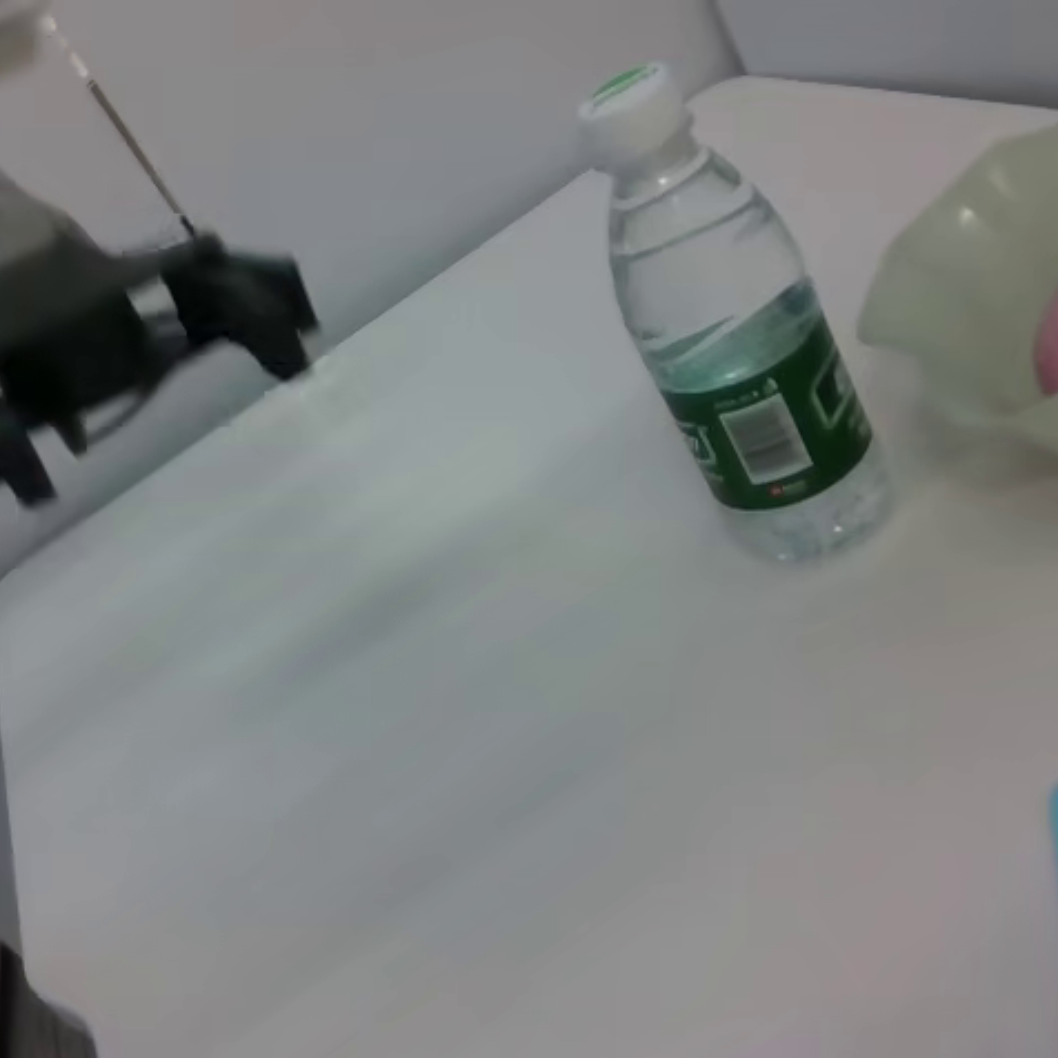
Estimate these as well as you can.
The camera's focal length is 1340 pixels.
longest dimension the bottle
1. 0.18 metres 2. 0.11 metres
1

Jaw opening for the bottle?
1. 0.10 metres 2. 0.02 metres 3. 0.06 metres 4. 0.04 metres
3

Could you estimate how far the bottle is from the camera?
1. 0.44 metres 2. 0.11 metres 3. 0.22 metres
1

